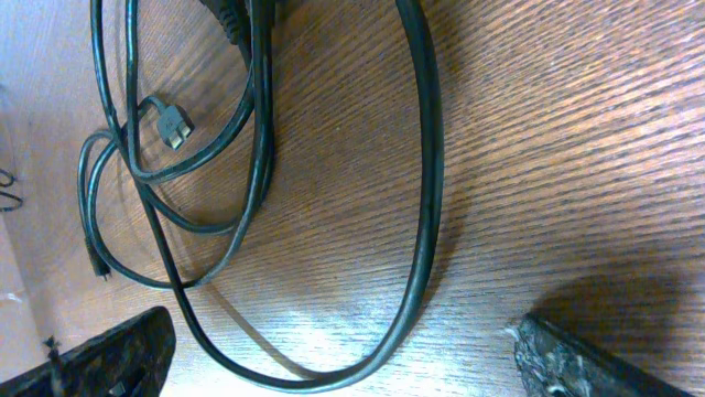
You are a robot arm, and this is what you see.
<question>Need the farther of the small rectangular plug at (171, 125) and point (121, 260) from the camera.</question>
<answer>point (121, 260)</answer>
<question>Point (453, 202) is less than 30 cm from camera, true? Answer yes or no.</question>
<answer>yes</answer>
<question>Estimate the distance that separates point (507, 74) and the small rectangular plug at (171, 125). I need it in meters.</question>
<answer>0.167 m</answer>
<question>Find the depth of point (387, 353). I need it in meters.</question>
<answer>0.127 m</answer>
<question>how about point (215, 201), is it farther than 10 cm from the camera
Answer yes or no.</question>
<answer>yes</answer>
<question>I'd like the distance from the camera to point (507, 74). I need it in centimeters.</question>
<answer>8.9 cm</answer>
